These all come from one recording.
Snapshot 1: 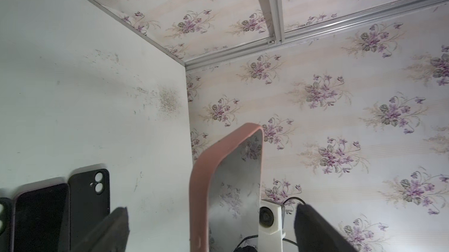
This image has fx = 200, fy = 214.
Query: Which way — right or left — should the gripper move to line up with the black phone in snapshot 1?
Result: left
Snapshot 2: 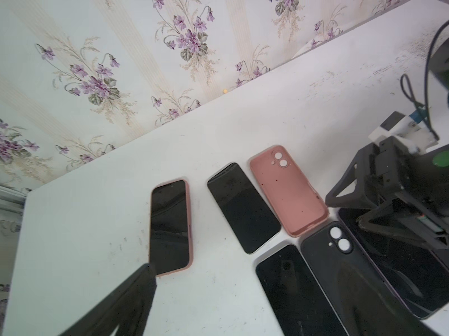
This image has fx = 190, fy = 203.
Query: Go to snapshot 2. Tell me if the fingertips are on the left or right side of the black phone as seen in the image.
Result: left
